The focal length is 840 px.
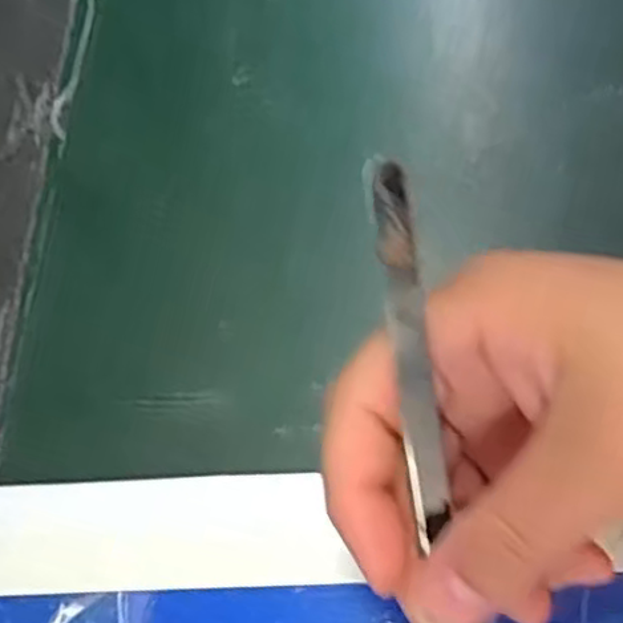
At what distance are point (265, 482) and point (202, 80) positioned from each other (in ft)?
0.47

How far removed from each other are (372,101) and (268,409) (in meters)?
0.11

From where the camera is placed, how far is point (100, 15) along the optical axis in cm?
32.3

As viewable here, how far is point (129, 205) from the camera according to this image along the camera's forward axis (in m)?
0.29

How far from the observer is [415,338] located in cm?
17.1

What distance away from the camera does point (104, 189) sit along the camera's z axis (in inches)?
11.47

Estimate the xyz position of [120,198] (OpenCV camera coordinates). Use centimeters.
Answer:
(-5.9, -3.3, 28.9)

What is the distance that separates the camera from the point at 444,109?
29.2 cm

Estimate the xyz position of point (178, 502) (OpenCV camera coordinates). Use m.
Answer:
(-0.037, 0.054, 0.238)

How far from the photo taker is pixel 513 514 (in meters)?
0.15

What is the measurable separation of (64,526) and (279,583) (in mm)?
63

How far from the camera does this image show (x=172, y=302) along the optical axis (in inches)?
10.72

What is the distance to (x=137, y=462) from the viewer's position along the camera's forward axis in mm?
247

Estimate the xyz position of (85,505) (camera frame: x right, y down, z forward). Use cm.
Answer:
(-6.3, 5.5, 24.1)

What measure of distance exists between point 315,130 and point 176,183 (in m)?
0.05

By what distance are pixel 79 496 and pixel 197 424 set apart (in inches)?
1.51

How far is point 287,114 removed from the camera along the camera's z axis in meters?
0.30
